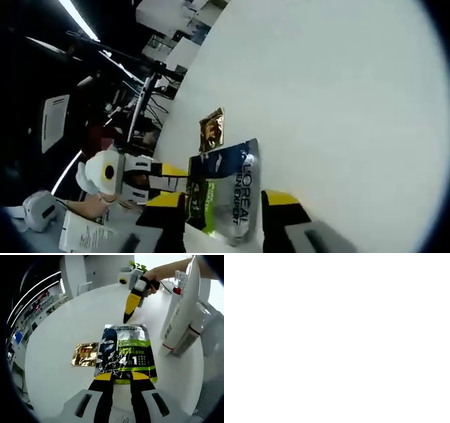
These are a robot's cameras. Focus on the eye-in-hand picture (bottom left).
**Can you tell how much farther the camera is from the white table at column 56, row 335 than from the spot at pixel column 74, row 359?**
Approximately 7.3 centimetres

**Estimate the distance from the camera to the small gold sachet at column 85, row 354.**
Approximately 16.1 centimetres

**Is the spot at pixel column 130, row 365 nearer to the camera than the spot at pixel column 98, row 278, or the other way round?**
The spot at pixel column 130, row 365

**Is the spot at pixel column 124, row 367 more than 8 centimetres from where the picture was taken? Return a boolean.**
True

**How far is the spot at pixel column 66, row 297 from where the picture was taken?**
Approximately 148.8 centimetres

